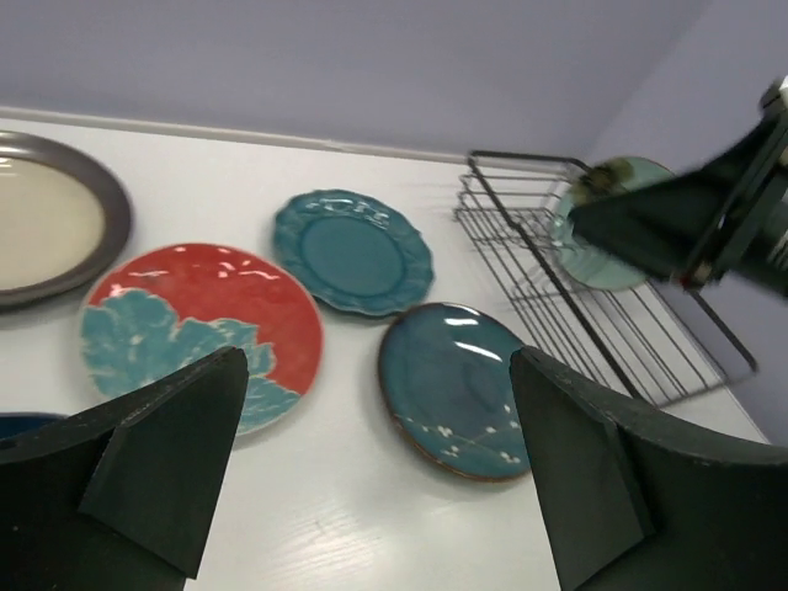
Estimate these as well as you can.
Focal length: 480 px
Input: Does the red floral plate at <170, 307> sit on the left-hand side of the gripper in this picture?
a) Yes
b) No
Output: a
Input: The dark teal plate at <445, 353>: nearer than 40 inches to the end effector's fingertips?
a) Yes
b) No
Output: a
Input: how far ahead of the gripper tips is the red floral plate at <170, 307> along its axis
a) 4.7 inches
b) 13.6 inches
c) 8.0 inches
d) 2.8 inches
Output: c
